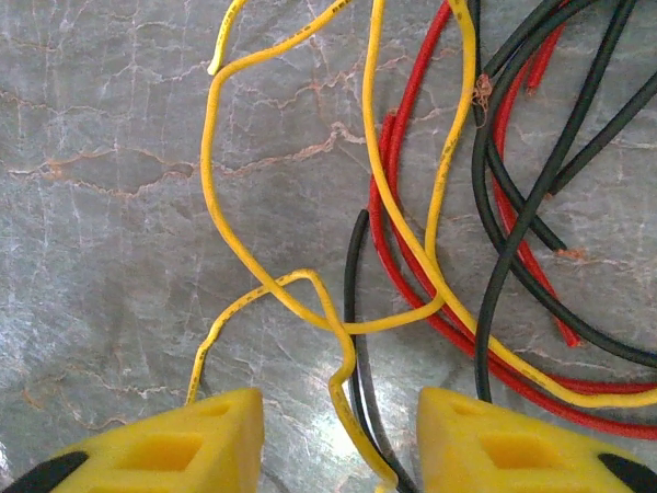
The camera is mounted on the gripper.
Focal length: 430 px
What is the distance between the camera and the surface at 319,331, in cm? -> Roughly 13.5 centimetres
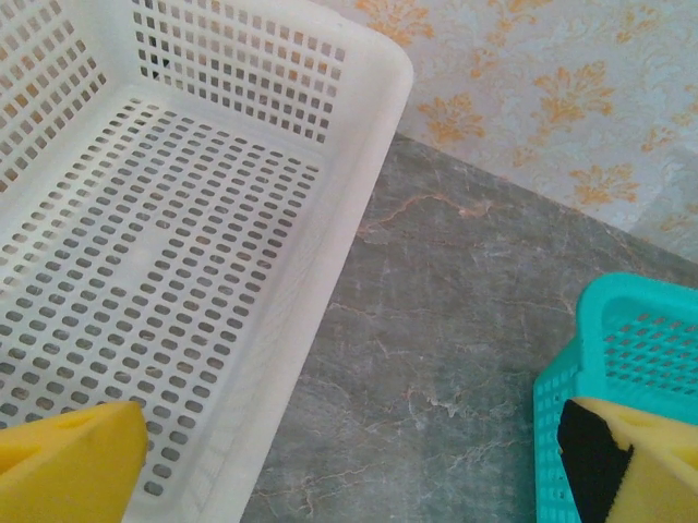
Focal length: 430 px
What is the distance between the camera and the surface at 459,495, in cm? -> Roughly 27.1 centimetres
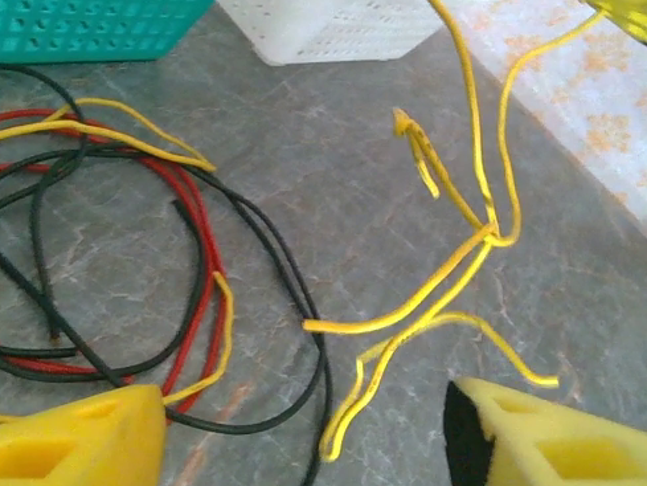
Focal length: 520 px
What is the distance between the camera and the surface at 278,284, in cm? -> Roughly 26.1 centimetres
